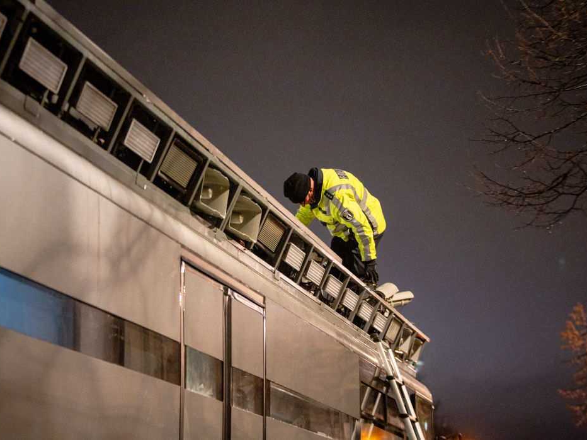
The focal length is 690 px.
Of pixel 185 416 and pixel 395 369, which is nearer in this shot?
pixel 185 416

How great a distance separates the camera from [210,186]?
5918mm

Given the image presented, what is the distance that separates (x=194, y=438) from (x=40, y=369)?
1.54 metres

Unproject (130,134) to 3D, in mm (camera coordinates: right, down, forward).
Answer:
(-1173, -617, 4925)

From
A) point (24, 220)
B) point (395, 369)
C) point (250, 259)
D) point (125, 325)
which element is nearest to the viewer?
point (24, 220)

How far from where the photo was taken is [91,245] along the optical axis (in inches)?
159

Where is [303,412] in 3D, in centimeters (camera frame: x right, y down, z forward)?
(10, 183, 653)

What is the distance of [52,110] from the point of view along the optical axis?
14.4 ft

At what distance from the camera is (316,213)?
912cm

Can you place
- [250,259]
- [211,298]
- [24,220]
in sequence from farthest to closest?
[250,259], [211,298], [24,220]

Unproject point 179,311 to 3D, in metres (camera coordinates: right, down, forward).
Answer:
(-0.80, 0.64, 4.80)

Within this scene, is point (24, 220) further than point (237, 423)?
No

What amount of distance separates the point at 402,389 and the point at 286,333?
3.21 metres

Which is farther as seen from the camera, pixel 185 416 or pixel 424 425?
pixel 424 425

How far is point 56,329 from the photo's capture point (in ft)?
12.1

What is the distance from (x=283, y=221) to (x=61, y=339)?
11.9 feet

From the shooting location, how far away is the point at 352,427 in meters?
7.59

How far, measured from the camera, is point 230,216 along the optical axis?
20.1ft

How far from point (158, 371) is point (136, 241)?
2.82 feet

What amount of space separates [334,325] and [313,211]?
1827 mm

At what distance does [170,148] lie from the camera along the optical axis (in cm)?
539

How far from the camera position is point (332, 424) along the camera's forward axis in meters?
7.12

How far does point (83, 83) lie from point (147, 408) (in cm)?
215
